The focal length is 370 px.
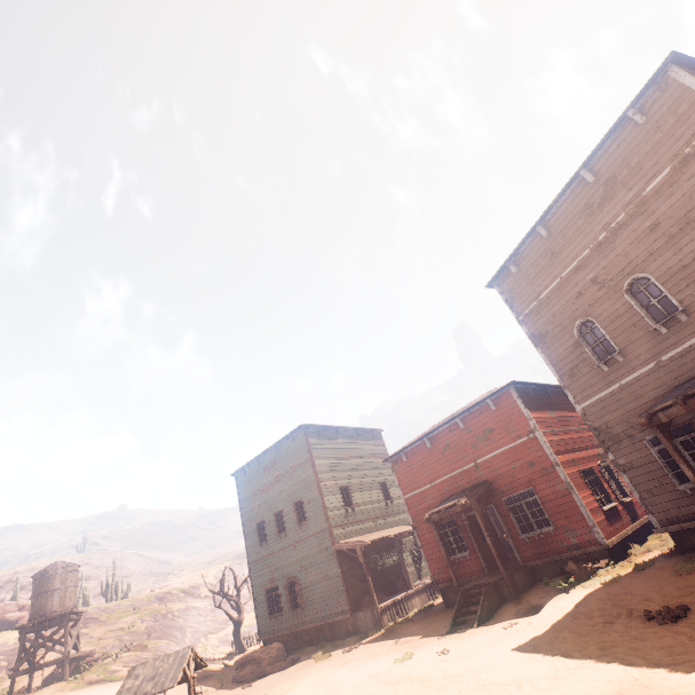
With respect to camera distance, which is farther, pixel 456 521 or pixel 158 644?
pixel 158 644

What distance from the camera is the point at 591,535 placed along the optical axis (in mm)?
12455

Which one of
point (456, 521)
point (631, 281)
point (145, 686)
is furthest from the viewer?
point (456, 521)

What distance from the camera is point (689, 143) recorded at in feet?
31.4

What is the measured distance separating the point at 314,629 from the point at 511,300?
63.9 ft

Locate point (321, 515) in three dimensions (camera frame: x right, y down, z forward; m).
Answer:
(-1.51, 9.54, 20.47)

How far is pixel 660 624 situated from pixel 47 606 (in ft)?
103

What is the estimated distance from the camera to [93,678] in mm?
21248

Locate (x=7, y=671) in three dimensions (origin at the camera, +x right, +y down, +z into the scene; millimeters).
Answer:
(-26351, 25140, 27555)

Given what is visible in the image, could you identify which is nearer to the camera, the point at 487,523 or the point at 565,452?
the point at 565,452

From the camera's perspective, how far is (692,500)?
1016 cm

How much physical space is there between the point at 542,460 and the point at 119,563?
77.7m

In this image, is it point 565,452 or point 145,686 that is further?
point 565,452

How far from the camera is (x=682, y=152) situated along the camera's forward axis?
972 cm

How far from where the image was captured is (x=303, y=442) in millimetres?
22575

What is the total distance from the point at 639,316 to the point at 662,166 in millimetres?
4084

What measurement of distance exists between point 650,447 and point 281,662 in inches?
690

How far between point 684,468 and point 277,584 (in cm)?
2100

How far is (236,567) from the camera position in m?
62.7

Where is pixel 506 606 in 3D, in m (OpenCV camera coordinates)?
(5.31, 8.69, 12.16)

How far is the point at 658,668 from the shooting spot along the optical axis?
5.74m

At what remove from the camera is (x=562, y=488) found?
13.3 metres

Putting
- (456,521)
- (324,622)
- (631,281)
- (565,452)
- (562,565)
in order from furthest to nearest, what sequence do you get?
(324,622) → (456,521) → (565,452) → (562,565) → (631,281)
